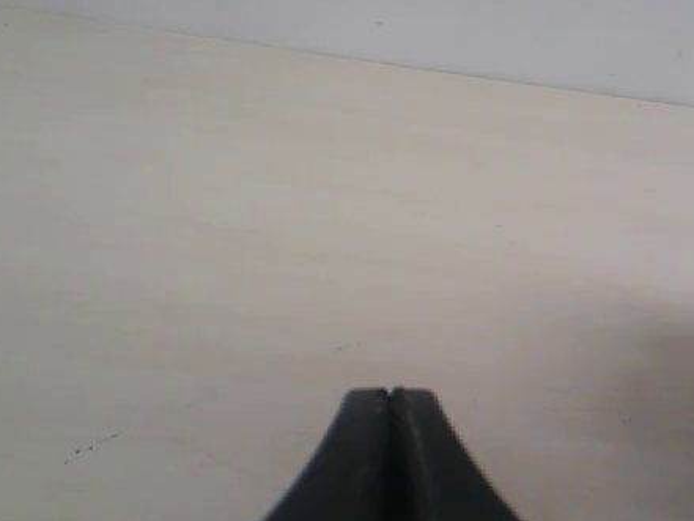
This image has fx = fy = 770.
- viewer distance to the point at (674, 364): 39.6 cm
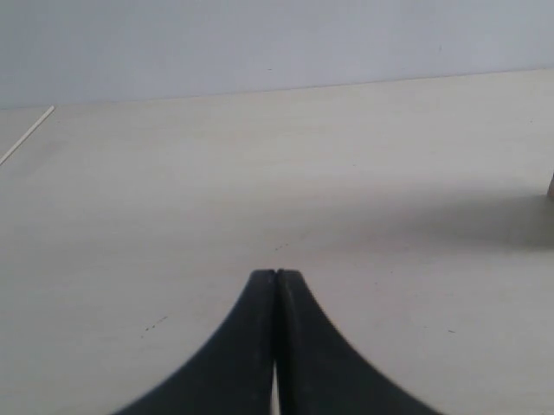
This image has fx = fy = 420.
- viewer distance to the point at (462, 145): 49.3 cm
